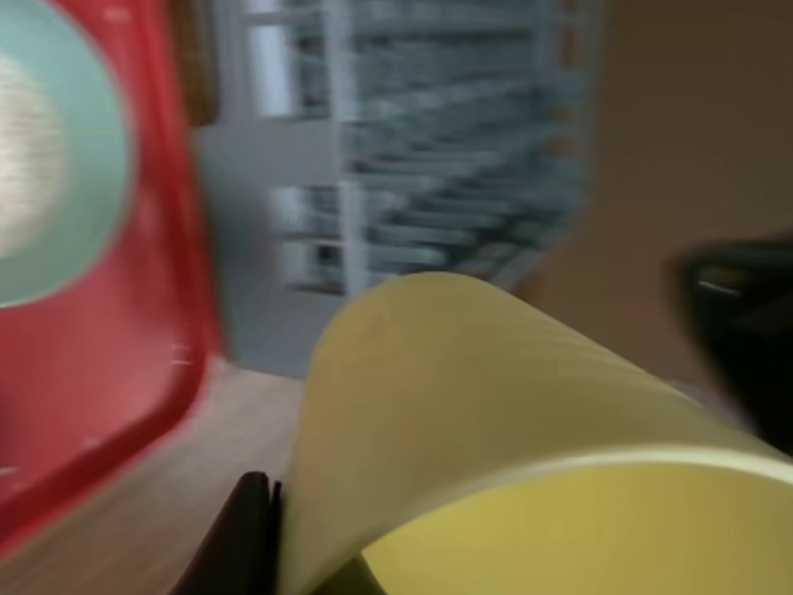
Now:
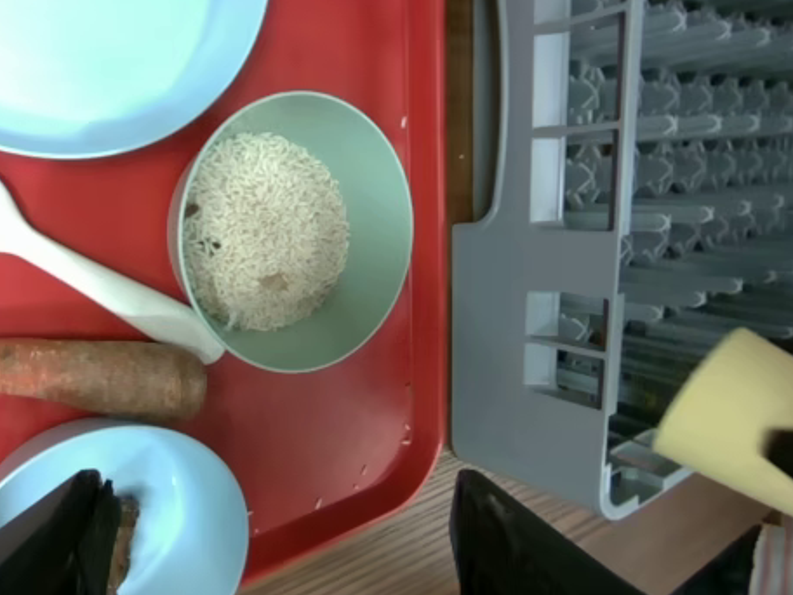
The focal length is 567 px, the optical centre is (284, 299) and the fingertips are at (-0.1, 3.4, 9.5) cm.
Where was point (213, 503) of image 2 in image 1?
out of view
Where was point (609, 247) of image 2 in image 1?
[331, 135]
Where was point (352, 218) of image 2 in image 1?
[61, 126]
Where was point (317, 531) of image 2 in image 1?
[91, 472]
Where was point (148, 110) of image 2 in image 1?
out of view
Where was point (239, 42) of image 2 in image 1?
out of view
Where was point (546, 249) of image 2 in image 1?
[280, 144]
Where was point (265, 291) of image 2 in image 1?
out of view
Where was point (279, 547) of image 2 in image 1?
[46, 498]
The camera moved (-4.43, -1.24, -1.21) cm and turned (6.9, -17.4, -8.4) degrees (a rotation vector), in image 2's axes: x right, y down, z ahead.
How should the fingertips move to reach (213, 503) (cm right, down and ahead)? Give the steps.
In image 1: out of view, so can't triangulate
Depth ≈ 25.9 cm
Right of the camera = (x - centre x) · depth / focal length = (213 - 284) · 25.9 / 567 = -3.2 cm
Down from the camera = (y - centre y) · depth / focal length = (503 - 299) · 25.9 / 567 = 9.3 cm
Offset = (right, down, depth) - fingertips = (-3.2, 9.3, 25.9) - (-0.1, 3.4, 9.5) = (-3.1, 5.9, 16.4) cm
Between the fingers? no
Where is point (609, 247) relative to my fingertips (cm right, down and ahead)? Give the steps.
In image 1: (331, 135)
Lens distortion: small
Without the rotation = (331, 135) rotated by (-6.9, 17.4, 8.4) degrees = (531, 219)
Shift in x = 531 - 609 = -78 px
Pixels from centre = 531 - 284 = 247 px
Depth = (focal length · move right - pixels from centre · move ahead) / shift = (567 · (-4.43) - 247 · (-1.21)) / (-78) = (-2511.81 - (-298.87)) / (-78) = -2212.94 / (-78) = 28.4 cm
Right of the camera ≈ 16.5 cm
Down from the camera ≈ -2.6 cm
Offset = (right, down, depth) - fingertips = (16.5, -2.6, 28.4) - (-0.1, 3.4, 9.5) = (16.6, -6.0, 18.9) cm
Between the fingers? no
